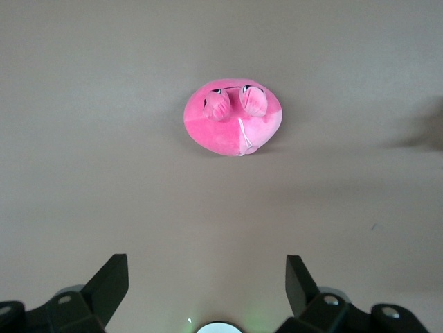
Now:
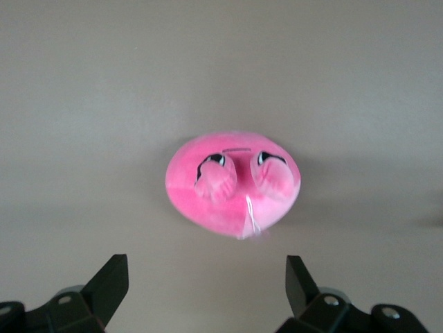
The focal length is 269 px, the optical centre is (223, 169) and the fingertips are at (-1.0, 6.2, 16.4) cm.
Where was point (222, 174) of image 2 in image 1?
[219, 98]
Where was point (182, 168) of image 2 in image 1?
[194, 105]
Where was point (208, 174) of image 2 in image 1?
[210, 99]
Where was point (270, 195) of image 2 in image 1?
[252, 112]
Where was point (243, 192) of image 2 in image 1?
[237, 116]
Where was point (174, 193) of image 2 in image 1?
[190, 125]
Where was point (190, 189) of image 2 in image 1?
[200, 118]
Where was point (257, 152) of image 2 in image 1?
[243, 86]
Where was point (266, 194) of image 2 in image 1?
[250, 113]
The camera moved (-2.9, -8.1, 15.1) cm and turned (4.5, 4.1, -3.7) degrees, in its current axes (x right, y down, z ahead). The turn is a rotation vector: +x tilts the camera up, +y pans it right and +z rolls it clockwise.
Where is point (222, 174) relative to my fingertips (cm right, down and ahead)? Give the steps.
Same point in image 1: (219, 98)
Lens distortion: small
Without the rotation = (219, 98) rotated by (-4.5, -4.1, 3.7) degrees = (204, 119)
Parallax in y = 119 - 174 = -55 px
Pixels from centre = 119 - 169 = -50 px
Depth = (focal length · move down - pixels from centre · move ahead) / parallax = (269 · (-8.1) - (-50) · 15.1) / (-55) = (-2178.9 - (-755)) / (-55) = -1423.9 / (-55) = 25.9 cm
Right of the camera = (x - centre x) · depth / focal length = (222 - 223) · 25.9 / 269 = -0.1 cm
Down from the camera = (y - centre y) · depth / focal length = (174 - 169) · 25.9 / 269 = 0.5 cm
From the fingertips = (right, down, depth) - fingertips = (-0.1, 0.5, 25.9) - (-1.0, 6.2, 16.4) = (0.9, -5.7, 9.5) cm
Would closing now pinch that exact spot? no
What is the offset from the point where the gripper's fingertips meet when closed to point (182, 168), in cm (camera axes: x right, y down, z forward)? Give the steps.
Same point in image 1: (194, 105)
Lens distortion: small
Without the rotation = (194, 105) rotated by (-4.5, -4.1, 3.7) degrees = (178, 124)
Parallax in y = 124 - 168 = -44 px
Pixels from centre = 124 - 169 = -45 px
Depth = (focal length · move down - pixels from centre · move ahead) / parallax = (269 · (-8.1) - (-45) · 15.1) / (-44) = (-2178.9 - (-679.5)) / (-44) = -1499.4 / (-44) = 34.1 cm
Right of the camera = (x - centre x) · depth / focal length = (182 - 223) · 34.1 / 269 = -5.2 cm
Down from the camera = (y - centre y) · depth / focal length = (168 - 169) · 34.1 / 269 = -0.1 cm
From the fingertips = (right, down, depth) - fingertips = (-5.2, -0.1, 34.1) - (-1.0, 6.2, 16.4) = (-4.2, -6.3, 17.7) cm
Would closing now pinch that exact spot? no
